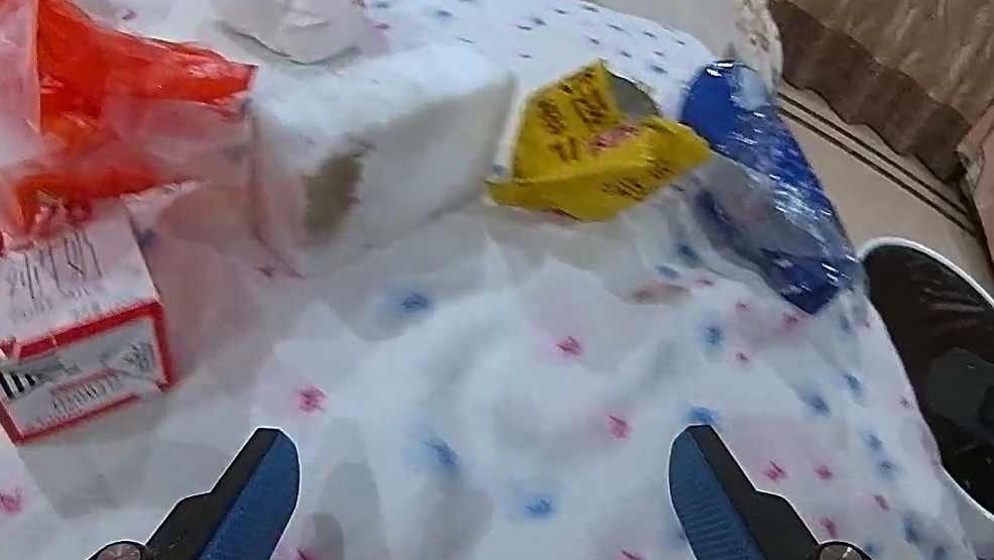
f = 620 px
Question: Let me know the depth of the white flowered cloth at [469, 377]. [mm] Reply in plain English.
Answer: Relative to the camera, the white flowered cloth at [469, 377] sits at a depth of 160 mm.

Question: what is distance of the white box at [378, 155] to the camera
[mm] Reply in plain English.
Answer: The white box at [378, 155] has a depth from the camera of 155 mm.

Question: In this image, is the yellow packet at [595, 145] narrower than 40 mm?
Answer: No

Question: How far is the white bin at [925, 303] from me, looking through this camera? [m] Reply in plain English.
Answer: From the lens, the white bin at [925, 303] is about 0.34 m away.

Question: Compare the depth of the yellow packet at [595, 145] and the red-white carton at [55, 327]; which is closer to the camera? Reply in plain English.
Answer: Looking at the yellow packet at [595, 145] and the red-white carton at [55, 327], what sits nearer the lens is the red-white carton.

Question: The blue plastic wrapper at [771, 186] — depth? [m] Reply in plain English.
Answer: Measured from the camera, the blue plastic wrapper at [771, 186] is 0.20 m away.

